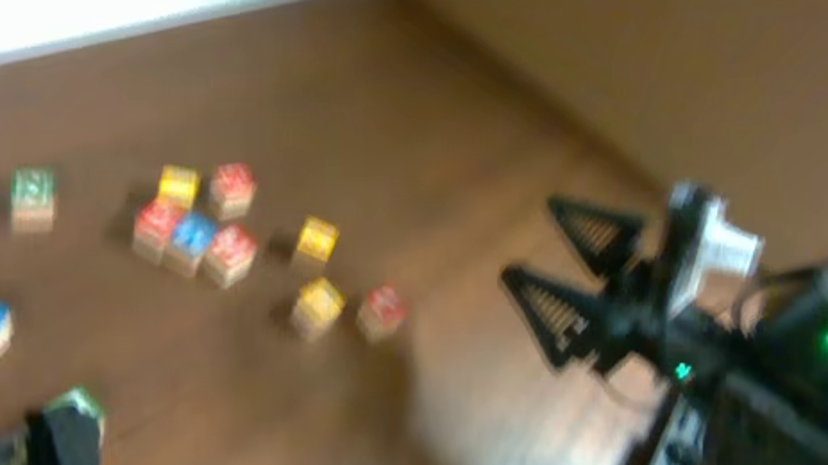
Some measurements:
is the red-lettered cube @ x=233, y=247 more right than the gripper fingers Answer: No
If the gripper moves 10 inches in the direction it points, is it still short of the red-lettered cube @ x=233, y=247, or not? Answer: Yes
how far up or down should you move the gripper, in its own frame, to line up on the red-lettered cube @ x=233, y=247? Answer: 6.8 inches down
